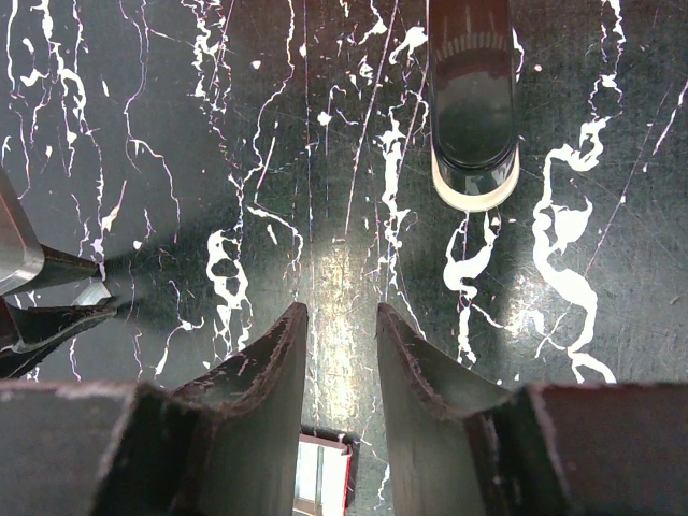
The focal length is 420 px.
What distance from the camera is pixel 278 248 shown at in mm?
224

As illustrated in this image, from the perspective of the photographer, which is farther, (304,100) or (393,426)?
(304,100)

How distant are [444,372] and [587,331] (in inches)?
5.04

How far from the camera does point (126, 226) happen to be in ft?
0.832

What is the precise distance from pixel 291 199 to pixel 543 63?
0.131m

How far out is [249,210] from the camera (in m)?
0.227

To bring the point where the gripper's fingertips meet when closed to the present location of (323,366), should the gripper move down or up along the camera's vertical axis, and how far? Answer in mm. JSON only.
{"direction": "down", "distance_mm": 35}

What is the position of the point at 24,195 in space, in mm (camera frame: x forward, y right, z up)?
(278, -216, 45)

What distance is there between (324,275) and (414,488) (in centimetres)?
15.0

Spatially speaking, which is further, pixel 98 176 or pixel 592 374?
pixel 98 176

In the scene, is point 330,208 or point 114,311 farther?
point 114,311

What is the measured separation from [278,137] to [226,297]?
92 millimetres

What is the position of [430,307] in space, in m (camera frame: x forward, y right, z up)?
(0.202, 0.039, -0.022)

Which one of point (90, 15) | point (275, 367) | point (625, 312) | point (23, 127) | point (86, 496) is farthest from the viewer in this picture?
point (23, 127)

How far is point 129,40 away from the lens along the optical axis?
243 millimetres

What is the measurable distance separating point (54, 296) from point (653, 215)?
1.113ft

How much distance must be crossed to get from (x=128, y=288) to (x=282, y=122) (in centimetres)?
14.0

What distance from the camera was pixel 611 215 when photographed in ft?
0.576

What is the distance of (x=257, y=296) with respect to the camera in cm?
23.0

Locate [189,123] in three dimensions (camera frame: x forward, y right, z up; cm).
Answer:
(23.4, -8.9, 7.8)

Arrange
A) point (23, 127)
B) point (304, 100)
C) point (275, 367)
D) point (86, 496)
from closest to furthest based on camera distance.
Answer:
point (86, 496), point (275, 367), point (304, 100), point (23, 127)

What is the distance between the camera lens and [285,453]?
0.300 ft

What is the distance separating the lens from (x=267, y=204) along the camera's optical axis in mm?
224

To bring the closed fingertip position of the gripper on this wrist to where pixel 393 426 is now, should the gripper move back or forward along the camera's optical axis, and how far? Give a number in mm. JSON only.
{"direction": "back", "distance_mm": 54}

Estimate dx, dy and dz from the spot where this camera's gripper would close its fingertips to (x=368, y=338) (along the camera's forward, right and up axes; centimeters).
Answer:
(6.3, 1.2, -1.9)

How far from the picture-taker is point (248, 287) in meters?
0.231

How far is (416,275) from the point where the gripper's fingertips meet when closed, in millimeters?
65
